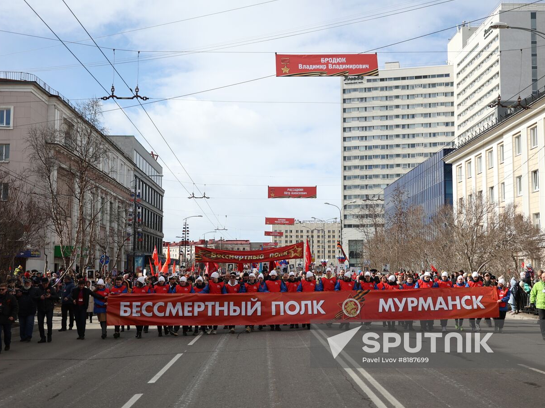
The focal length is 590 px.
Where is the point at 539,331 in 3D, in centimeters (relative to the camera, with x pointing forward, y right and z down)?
(1675, 771, 369)

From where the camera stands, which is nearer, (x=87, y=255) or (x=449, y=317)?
(x=449, y=317)

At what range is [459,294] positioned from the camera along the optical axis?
54.9ft

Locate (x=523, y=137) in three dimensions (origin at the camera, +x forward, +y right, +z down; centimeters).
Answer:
(4555, 1973, -521)

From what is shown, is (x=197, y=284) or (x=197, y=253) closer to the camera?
(x=197, y=284)

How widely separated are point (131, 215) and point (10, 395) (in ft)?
184

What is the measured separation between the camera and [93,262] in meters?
58.4

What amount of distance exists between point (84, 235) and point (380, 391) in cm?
2707

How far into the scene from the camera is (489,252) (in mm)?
32858

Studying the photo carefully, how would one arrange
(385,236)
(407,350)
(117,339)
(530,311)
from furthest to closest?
(385,236) → (530,311) → (117,339) → (407,350)

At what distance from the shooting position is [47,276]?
27554 mm

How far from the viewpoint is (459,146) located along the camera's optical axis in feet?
203

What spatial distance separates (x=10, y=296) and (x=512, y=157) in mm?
42778

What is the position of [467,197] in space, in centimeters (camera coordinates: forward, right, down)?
(5684, 1905, -59)

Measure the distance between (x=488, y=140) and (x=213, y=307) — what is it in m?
42.9

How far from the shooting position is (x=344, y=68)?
69.1 feet

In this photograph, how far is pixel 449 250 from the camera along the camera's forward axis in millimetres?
34436

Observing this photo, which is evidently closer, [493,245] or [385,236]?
[493,245]

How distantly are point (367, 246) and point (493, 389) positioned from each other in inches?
1896

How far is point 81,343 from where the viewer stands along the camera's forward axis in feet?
50.4

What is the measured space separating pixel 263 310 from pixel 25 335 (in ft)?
21.1

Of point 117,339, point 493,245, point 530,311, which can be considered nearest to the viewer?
point 117,339

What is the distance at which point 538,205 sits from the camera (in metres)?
42.9
